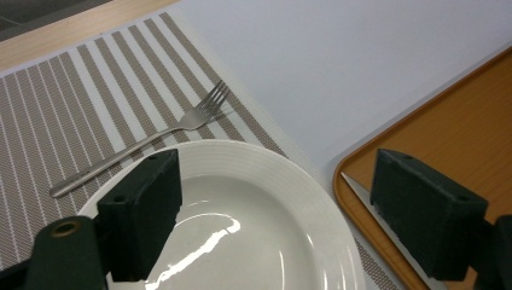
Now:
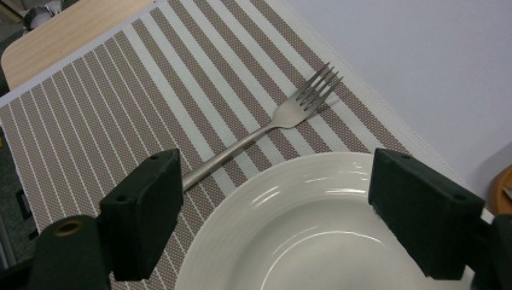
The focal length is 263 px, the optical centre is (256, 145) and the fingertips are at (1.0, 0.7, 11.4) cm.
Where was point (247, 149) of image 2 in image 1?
[154, 145]
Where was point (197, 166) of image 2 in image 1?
[109, 156]
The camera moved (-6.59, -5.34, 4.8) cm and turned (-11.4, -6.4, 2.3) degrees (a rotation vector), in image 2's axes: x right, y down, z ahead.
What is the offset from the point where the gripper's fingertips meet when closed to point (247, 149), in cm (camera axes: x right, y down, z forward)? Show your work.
Same point in image 1: (154, 145)
Lens distortion: small
Corrected for the turn = (154, 145) rotated by (11.4, 6.4, -2.3) degrees = (184, 96)
Shift in x = 184 - 247 = -63 px
Pixels from centre = 184 - 256 = -72 px
Depth = (focal length × move right - pixels from centre × move ahead) / shift = (263 × (-6.59) - (-72) × 4.8) / (-63) = (-1733.17 - (-345.6)) / (-63) = -1387.57 / (-63) = 22.0 cm
Right of the camera = (x - centre x) × depth / focal length = (247 - 256) × 22.0 / 263 = -0.8 cm
Down from the camera = (y - centre y) × depth / focal length = (149 - 145) × 22.0 / 263 = 0.3 cm
From the fingertips = (right, down, depth) - fingertips = (-0.8, 0.3, 22.0) - (1.0, 0.7, 11.4) = (-1.8, -0.4, 10.6) cm
Is that point where the fingertips would close? no
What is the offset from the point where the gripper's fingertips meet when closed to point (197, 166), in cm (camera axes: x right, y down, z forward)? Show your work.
Same point in image 1: (109, 156)
Lens distortion: small
Corrected for the turn = (109, 156) rotated by (11.4, 6.4, -2.3) degrees = (144, 109)
Shift in y = 109 - 166 = -57 px
Pixels from centre = 109 - 145 = -36 px
Depth = (focal length × move down - pixels from centre × move ahead) / shift = (263 × (-5.34) - (-36) × 4.8) / (-57) = (-1404.42 - (-172.8)) / (-57) = -1231.62 / (-57) = 21.6 cm
Right of the camera = (x - centre x) × depth / focal length = (197 - 256) × 21.6 / 263 = -4.8 cm
Down from the camera = (y - centre y) × depth / focal length = (166 - 145) × 21.6 / 263 = 1.7 cm
From the fingertips = (right, down, depth) - fingertips = (-4.8, 1.7, 21.6) - (1.0, 0.7, 11.4) = (-5.8, 1.0, 10.2) cm
Is that point where the fingertips would close? no
